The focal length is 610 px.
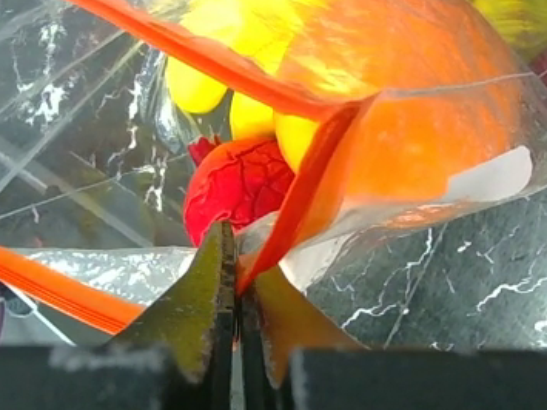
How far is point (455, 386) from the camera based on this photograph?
0.112 ft

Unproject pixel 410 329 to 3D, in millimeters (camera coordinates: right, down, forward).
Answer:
(81, 73, 366)

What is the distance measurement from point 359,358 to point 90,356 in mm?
15

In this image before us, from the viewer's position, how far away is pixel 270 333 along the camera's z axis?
84 millimetres

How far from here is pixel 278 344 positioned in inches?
3.12

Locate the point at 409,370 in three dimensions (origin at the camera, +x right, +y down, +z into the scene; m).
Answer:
(0.008, 0.009, 0.035)

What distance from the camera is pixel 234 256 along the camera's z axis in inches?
4.76

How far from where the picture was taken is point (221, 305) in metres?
0.095

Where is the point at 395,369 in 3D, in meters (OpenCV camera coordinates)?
(0.007, 0.009, 0.035)

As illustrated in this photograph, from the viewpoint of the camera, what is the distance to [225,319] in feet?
0.300

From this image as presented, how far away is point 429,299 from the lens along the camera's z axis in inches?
14.03

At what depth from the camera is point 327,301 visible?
1.293 feet

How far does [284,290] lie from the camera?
102mm

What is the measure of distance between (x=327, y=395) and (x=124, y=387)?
1.1 cm
